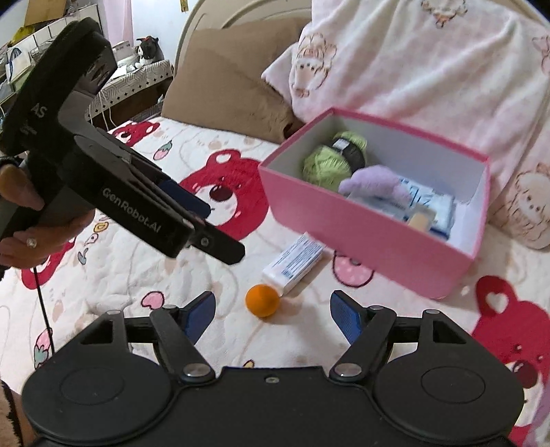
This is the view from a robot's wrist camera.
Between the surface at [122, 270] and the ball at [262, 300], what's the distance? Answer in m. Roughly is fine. 0.25 meters
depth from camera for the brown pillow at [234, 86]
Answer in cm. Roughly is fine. 55 centimeters
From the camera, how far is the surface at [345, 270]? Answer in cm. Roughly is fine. 32 centimeters
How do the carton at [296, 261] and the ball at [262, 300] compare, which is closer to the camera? the ball
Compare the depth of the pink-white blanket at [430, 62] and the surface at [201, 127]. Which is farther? the surface at [201, 127]
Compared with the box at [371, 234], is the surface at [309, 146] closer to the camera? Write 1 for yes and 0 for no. 0
